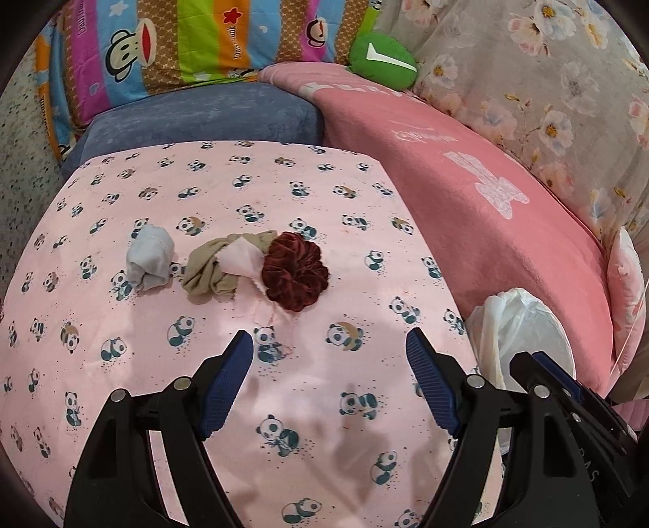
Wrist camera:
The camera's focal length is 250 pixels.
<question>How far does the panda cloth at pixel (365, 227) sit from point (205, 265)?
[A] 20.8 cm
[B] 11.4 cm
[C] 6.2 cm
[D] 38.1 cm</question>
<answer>[A] 20.8 cm</answer>
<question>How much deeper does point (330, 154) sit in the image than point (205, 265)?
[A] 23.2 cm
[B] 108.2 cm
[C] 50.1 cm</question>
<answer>[A] 23.2 cm</answer>
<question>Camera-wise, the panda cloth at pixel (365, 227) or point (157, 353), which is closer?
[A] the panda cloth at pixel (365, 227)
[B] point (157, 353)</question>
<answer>[B] point (157, 353)</answer>
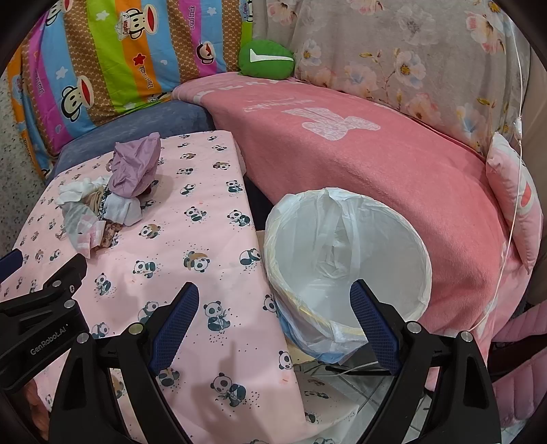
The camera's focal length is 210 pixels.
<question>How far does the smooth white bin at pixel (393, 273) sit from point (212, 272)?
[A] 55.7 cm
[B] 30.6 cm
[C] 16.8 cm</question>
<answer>[B] 30.6 cm</answer>
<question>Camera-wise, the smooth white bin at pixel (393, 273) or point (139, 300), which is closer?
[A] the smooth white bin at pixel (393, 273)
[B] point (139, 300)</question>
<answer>[B] point (139, 300)</answer>
